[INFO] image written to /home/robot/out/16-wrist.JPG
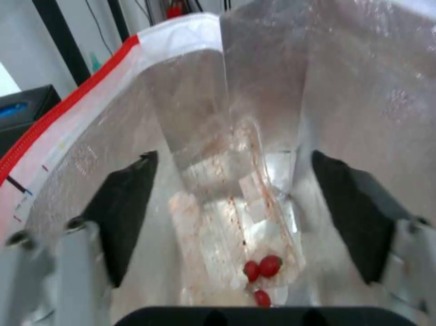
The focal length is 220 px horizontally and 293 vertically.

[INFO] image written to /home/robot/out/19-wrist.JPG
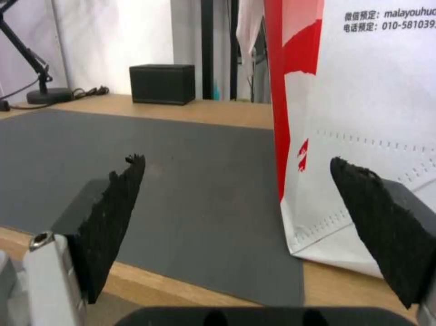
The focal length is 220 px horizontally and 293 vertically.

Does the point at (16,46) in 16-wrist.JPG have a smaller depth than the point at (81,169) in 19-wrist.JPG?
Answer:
No.
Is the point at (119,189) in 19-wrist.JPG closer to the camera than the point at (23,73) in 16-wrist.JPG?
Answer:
Yes.
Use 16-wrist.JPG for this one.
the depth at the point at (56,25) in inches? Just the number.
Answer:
25.5
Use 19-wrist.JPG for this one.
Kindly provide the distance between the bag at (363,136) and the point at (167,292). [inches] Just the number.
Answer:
7.6
